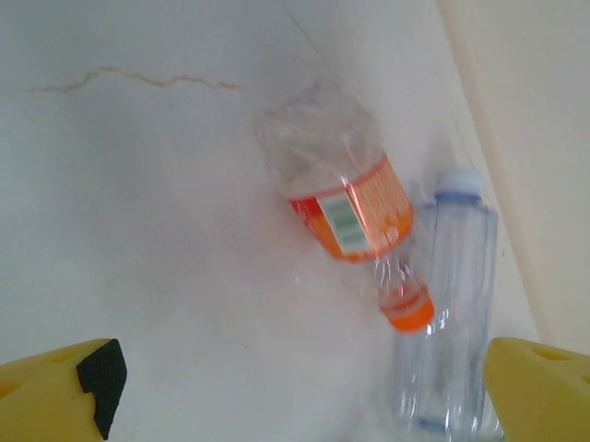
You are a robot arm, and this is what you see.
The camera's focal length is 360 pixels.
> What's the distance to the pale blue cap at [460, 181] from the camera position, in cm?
Roughly 25.4 centimeters.
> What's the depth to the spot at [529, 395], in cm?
That's 7.6 centimeters.
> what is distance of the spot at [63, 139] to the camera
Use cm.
It's roughly 14.7 centimeters from the lens.
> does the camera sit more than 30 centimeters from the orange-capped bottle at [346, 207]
No
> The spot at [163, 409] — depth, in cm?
It's 16.6 centimeters away.
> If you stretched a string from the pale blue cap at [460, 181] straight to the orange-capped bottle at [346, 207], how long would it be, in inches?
approx 5.0 inches
